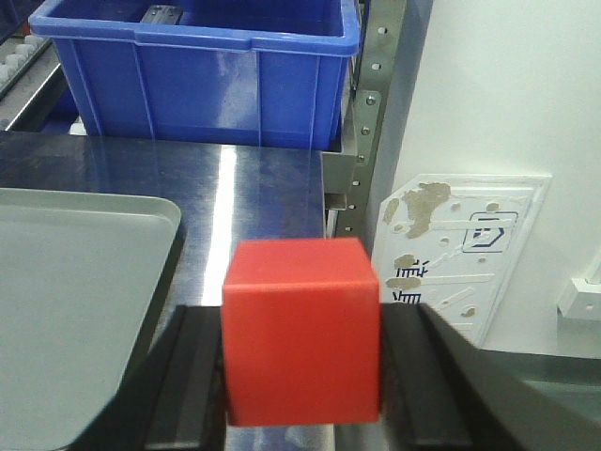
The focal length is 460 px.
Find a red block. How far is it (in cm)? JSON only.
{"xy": [301, 310], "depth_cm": 9.6}
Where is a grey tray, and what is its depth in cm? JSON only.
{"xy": [84, 256], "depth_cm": 39.5}
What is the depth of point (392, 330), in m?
0.10
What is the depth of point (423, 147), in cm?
83.8
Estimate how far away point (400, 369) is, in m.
0.09
